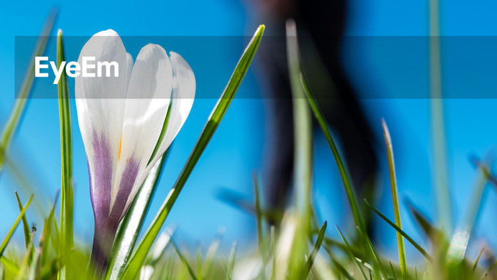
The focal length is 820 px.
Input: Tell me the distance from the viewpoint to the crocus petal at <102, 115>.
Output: 16.4 cm.
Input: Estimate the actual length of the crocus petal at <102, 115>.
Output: 3.7 cm.
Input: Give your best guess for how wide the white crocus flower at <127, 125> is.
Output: 2.0 cm.
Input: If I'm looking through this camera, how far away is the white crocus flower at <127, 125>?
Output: 16.4 cm.
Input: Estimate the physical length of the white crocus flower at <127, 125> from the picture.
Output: 4.6 cm.
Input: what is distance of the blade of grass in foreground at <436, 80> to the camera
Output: 16.8 cm.
